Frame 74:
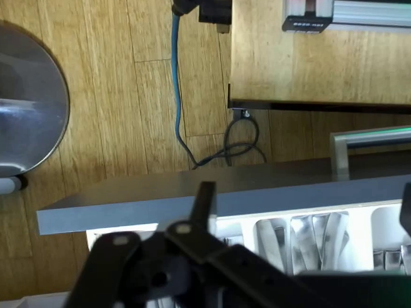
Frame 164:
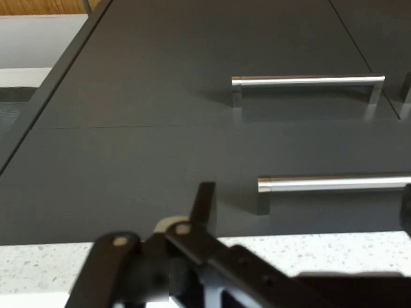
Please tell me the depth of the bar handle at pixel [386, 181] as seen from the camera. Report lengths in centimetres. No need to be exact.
29 centimetres
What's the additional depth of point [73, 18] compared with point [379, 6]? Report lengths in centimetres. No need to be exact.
26 centimetres
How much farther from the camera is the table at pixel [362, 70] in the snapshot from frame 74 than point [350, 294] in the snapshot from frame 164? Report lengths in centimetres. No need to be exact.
23 centimetres
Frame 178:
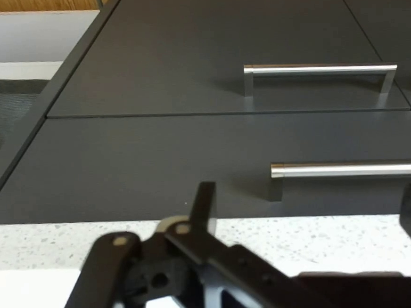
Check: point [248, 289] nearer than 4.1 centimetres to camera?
no
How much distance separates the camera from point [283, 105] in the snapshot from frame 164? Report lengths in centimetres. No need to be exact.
41 centimetres
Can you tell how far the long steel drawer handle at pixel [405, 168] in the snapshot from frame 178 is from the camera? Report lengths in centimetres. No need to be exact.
29 centimetres
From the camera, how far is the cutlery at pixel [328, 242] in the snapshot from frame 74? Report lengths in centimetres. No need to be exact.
35 centimetres
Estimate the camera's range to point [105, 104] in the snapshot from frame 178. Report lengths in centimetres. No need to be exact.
43 centimetres
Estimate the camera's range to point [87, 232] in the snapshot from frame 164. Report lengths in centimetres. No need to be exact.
32 centimetres
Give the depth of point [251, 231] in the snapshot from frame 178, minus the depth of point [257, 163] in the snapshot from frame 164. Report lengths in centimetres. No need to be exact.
-12 centimetres
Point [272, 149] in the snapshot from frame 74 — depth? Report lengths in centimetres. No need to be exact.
106 centimetres
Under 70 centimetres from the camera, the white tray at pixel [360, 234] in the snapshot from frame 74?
yes
